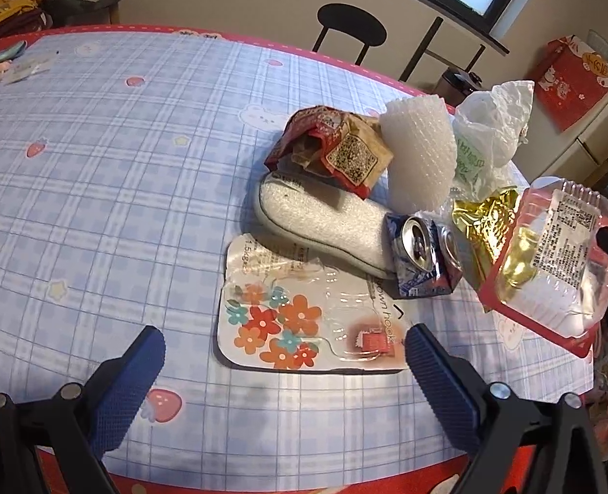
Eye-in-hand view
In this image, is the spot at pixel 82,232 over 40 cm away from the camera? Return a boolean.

False

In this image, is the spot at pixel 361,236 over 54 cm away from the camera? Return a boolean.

False

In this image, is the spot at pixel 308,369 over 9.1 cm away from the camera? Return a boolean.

True

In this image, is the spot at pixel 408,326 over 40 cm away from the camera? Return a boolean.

False

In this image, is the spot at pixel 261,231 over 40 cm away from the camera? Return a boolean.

False

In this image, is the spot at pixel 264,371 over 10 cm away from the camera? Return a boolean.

True

